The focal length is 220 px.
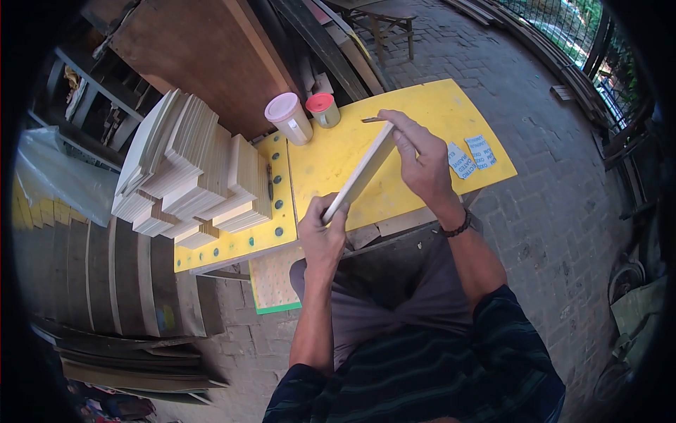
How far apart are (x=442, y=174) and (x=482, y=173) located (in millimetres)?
306

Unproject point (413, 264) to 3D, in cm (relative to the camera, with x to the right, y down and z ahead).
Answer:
(33.2, 24.5, 97.5)

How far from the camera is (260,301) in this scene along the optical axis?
0.886 metres

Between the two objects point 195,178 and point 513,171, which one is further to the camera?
point 513,171

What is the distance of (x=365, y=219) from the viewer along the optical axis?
0.506m

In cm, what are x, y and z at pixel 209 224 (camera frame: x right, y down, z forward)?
(-42.4, 3.8, 58.7)

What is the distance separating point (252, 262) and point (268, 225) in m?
0.491

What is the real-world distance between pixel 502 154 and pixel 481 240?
33.9 centimetres

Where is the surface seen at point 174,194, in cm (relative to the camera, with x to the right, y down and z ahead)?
(-35.3, -3.8, 34.6)

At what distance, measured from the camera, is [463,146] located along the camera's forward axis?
1.602 ft

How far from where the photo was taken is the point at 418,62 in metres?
1.289

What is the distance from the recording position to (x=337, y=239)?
1.050 ft

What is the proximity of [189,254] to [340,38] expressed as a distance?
2.850 ft

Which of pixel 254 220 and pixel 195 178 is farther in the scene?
pixel 254 220

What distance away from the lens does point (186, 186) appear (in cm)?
34.1

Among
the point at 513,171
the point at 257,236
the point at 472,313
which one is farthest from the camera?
the point at 257,236

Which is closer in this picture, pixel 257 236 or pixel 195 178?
pixel 195 178

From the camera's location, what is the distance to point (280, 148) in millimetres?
656

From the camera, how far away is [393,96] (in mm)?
606

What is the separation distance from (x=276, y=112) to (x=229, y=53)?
0.693 feet

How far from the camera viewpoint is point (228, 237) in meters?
0.605

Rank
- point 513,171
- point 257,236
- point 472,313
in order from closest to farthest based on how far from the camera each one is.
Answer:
point 472,313 < point 513,171 < point 257,236

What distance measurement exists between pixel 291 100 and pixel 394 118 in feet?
1.197
